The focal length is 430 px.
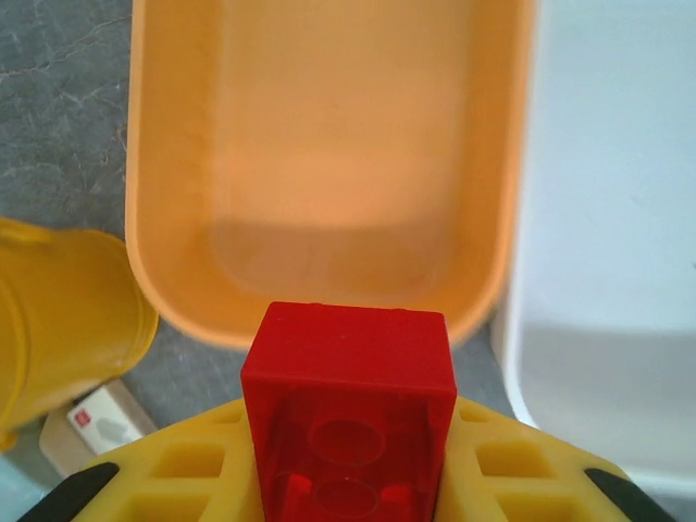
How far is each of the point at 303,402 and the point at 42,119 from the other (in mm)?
278

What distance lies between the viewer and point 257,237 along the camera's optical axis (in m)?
0.243

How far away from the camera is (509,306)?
179mm

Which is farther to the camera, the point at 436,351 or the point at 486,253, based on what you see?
the point at 486,253

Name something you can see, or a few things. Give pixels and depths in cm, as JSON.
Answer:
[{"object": "yellow cup", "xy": [65, 315], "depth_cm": 17.9}, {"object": "squarish red brick", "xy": [348, 370], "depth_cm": 6.4}]

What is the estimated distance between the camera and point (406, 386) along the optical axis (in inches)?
2.41

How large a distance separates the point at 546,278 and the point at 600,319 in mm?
37

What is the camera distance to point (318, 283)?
9.52 inches

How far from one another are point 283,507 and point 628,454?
25.4 cm

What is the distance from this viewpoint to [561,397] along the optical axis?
23.8 cm

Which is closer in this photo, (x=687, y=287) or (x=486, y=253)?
(x=486, y=253)

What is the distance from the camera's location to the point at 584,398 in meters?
0.236

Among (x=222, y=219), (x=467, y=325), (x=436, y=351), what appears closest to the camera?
(x=436, y=351)

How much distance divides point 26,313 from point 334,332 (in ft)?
0.482

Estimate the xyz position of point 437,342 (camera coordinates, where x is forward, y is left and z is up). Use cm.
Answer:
(7.0, -1.6, -1.3)

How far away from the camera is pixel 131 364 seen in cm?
25.1

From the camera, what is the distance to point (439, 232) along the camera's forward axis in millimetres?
236

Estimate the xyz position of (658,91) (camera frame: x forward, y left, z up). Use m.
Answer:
(0.224, -0.167, 0.090)
